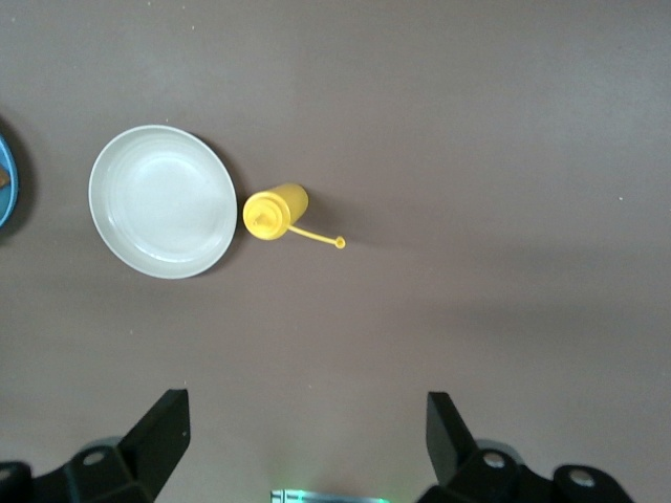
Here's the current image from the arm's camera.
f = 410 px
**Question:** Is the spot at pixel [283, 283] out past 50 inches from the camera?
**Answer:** Nope

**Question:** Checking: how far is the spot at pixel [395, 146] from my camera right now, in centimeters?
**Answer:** 50.5 centimeters

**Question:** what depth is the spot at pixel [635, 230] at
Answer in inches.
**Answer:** 20.0 inches

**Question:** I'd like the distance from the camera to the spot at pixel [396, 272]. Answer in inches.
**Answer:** 21.4 inches

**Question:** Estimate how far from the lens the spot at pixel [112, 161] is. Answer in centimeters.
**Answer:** 52.5 centimeters

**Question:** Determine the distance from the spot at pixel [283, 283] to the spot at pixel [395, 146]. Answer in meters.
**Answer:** 0.236 meters

